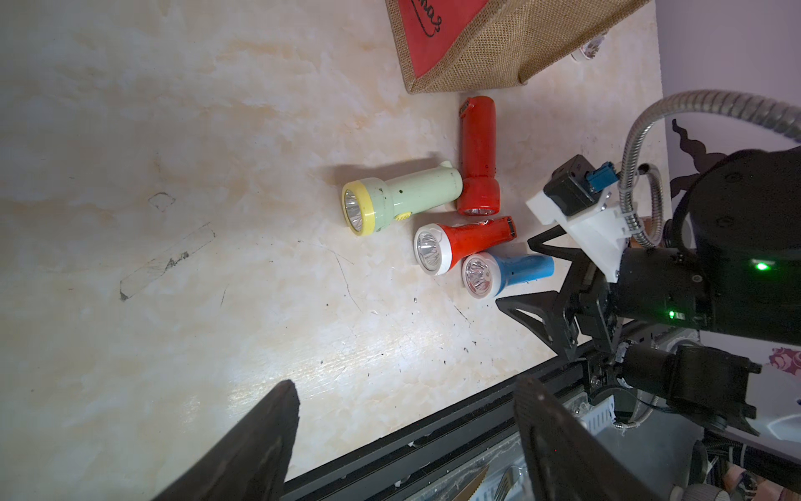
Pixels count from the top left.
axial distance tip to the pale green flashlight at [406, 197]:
17.7 centimetres
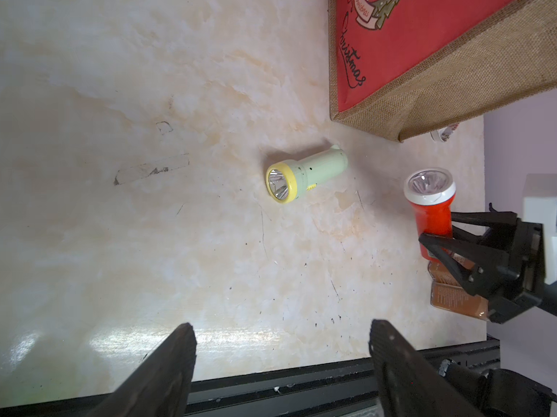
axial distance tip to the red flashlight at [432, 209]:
16.5 centimetres
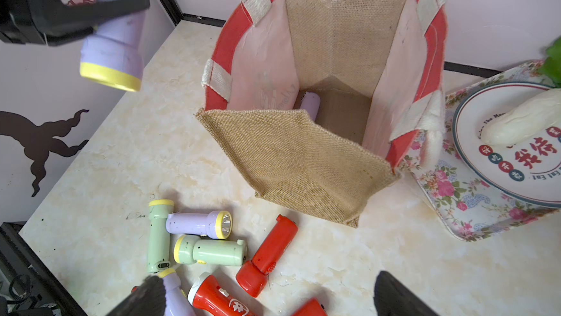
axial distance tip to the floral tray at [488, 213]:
20.0 centimetres
